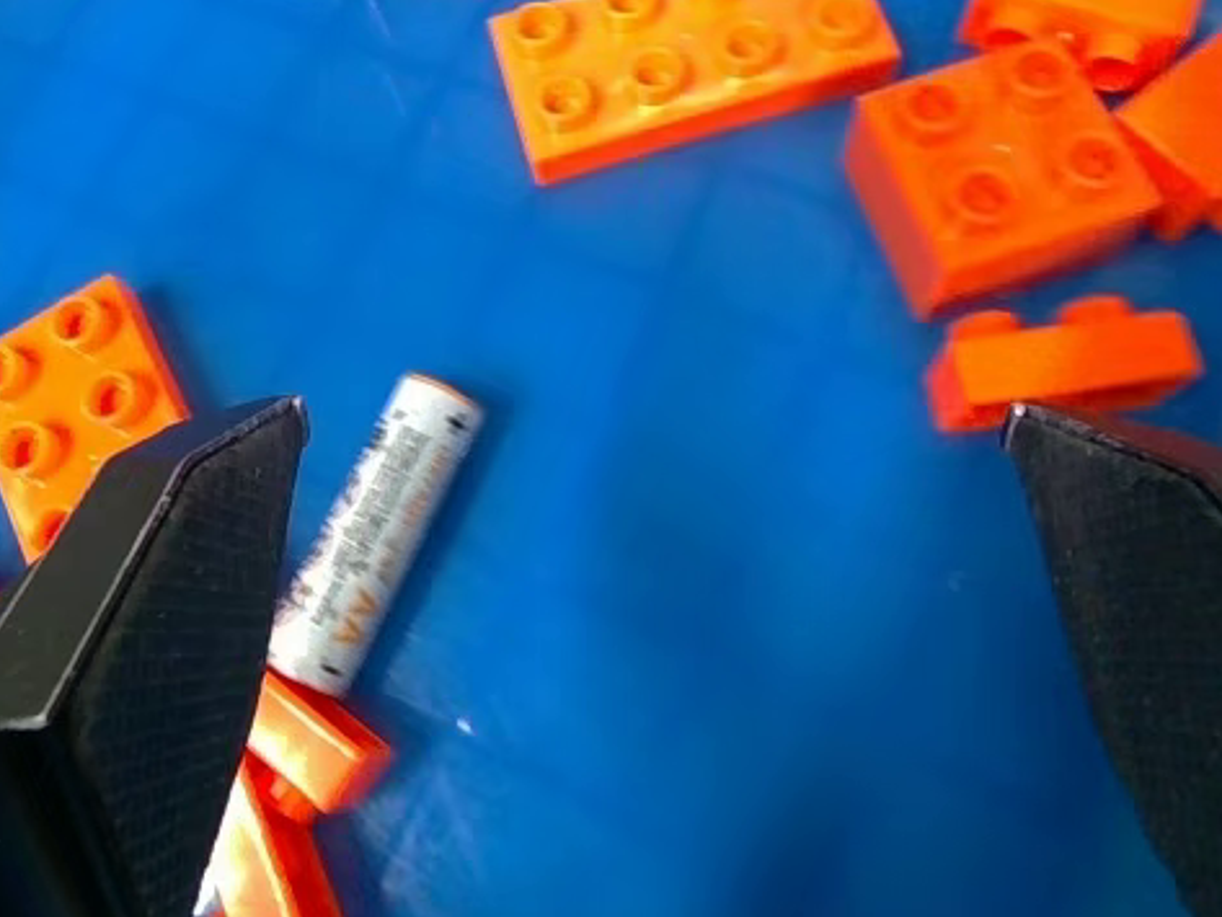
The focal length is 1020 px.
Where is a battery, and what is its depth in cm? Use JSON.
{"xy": [339, 597], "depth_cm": 14.5}
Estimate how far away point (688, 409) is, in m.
0.159
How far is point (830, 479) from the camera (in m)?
0.153
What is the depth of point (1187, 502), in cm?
7.6
